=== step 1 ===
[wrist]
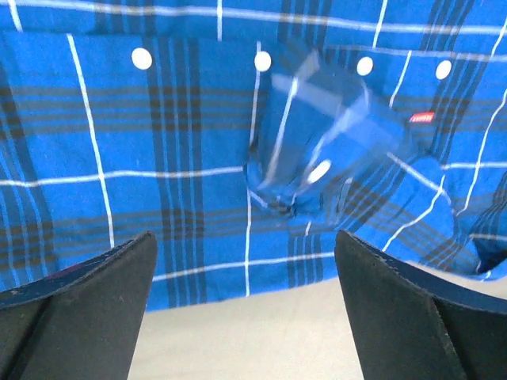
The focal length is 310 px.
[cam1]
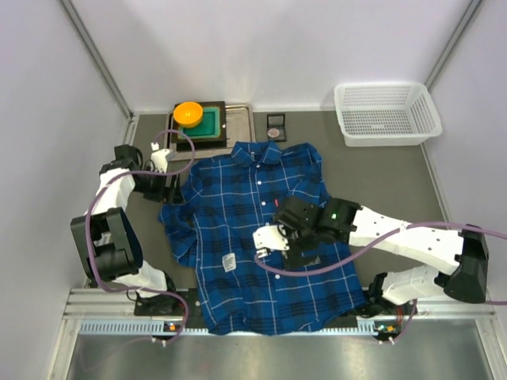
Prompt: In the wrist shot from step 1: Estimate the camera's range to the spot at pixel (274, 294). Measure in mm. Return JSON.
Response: {"result_mm": 375}

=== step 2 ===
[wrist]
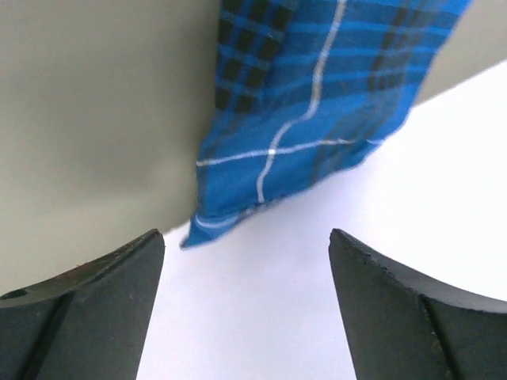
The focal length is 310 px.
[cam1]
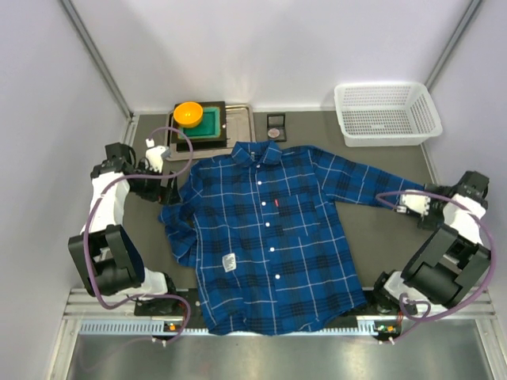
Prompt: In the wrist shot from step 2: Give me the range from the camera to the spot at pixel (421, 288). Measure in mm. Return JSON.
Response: {"result_mm": 81}

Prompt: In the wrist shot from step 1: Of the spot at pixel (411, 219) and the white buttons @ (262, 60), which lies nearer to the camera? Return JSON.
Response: {"result": "white buttons @ (262, 60)"}

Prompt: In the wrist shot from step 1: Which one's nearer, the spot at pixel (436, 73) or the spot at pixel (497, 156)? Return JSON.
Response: {"result": "spot at pixel (436, 73)"}

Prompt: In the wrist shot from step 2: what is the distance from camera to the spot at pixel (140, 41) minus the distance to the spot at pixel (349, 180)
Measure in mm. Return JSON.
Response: {"result_mm": -128}

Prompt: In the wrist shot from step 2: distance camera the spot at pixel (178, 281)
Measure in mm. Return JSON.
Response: {"result_mm": 232}

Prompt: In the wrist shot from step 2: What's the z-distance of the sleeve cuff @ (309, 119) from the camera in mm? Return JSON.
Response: {"result_mm": 152}

